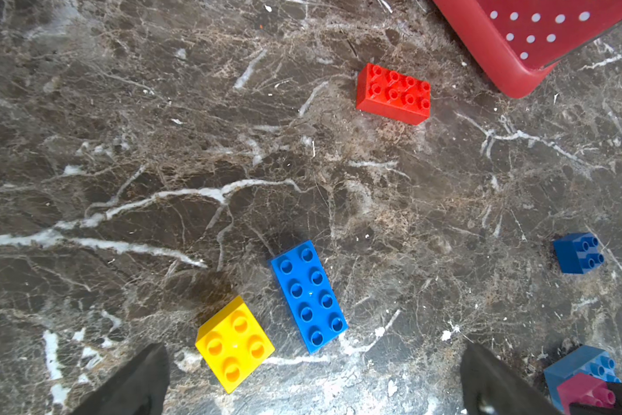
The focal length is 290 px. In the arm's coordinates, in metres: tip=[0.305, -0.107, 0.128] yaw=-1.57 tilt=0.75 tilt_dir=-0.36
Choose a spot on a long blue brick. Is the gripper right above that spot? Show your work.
Long blue brick: pixel (309, 295)
Where the gripper would land: (260, 309)
Error right in the picture ≈ 0.029 m
Error up in the picture ≈ 0.010 m
Picture right, in the arm's axes = (cos(yaw), sin(yaw)) = (cos(-1.57), sin(-1.57)) = (0.001, -1.000)
Picture up, in the arm's axes = (-sin(yaw), cos(yaw)) = (1.000, 0.001)
Move = error right × picture right + error up × picture up = 0.029 × (0.001, -1.000) + 0.010 × (1.000, 0.001) = (0.010, -0.029) m
Target = tip + move = (0.305, -0.107) + (0.010, -0.029) = (0.315, -0.136) m
Distance to move = √(0.010² + (-0.029)²) = 0.031 m
Lined up (within 0.02 m)? 0.031 ≥ 0.02, so no
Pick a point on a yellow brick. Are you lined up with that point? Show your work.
Yellow brick: pixel (235, 343)
Where the gripper would land: (260, 309)
Error right in the picture ≈ -0.020 m
Error up in the picture ≈ -0.011 m
Picture right, in the arm's axes = (cos(yaw), sin(yaw)) = (cos(-1.57), sin(-1.57)) = (0.001, -1.000)
Picture up, in the arm's axes = (-sin(yaw), cos(yaw)) = (1.000, 0.001)
Move = error right × picture right + error up × picture up = -0.020 × (0.001, -1.000) + (-0.011) × (1.000, 0.001) = (-0.011, 0.020) m
Target = tip + move = (0.305, -0.107) + (-0.011, 0.020) = (0.294, -0.087) m
Distance to move = √((-0.011)² + 0.020²) = 0.023 m
Lined up (within 0.02 m)? 0.023 ≥ 0.02, so no
